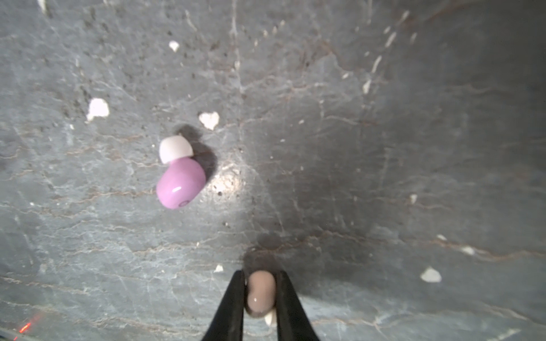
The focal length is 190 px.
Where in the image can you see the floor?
[97, 108]

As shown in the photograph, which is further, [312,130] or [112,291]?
[112,291]

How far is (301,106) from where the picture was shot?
0.07m

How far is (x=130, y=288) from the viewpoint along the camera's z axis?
11.8cm

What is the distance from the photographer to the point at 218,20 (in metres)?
0.06

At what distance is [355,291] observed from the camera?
92 mm

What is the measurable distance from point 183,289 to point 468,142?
14.4 cm

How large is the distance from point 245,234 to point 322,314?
5.8 centimetres

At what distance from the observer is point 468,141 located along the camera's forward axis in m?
0.06

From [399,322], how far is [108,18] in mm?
174

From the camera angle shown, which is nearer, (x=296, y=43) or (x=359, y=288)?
(x=296, y=43)

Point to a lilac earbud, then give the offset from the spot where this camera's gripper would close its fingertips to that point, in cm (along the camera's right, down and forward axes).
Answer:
(180, 177), offset (-3.2, -4.8, -2.3)

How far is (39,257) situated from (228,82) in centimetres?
16.3

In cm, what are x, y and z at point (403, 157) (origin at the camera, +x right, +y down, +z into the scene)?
(5.1, -0.4, 6.9)

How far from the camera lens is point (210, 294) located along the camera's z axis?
108 millimetres

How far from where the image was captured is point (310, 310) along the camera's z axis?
0.328 ft

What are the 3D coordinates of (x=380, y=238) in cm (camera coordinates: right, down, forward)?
(5.0, 2.7, 8.1)

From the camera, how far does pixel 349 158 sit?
72 millimetres

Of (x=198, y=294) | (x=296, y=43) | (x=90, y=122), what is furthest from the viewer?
(x=198, y=294)
